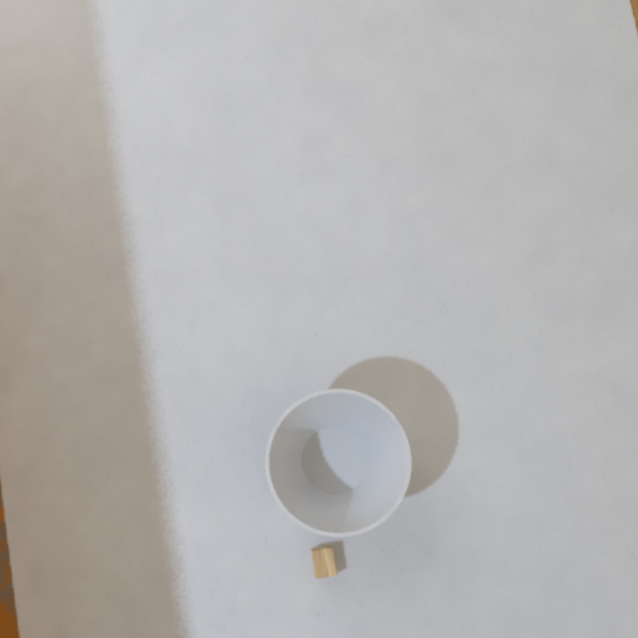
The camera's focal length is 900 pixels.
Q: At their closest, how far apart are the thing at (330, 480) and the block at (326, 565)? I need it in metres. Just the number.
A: 0.043
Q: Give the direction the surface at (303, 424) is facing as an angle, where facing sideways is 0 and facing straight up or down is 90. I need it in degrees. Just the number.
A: 24
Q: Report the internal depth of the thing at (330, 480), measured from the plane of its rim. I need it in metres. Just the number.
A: 0.079
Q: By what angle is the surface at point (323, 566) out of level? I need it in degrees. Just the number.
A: 0
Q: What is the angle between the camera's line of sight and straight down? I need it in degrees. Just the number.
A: 8
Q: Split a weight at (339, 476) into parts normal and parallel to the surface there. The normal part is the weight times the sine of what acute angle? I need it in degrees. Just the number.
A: 90
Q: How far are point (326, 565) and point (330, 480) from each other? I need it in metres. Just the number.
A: 0.093
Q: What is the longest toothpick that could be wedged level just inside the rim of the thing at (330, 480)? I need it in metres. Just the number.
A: 0.146
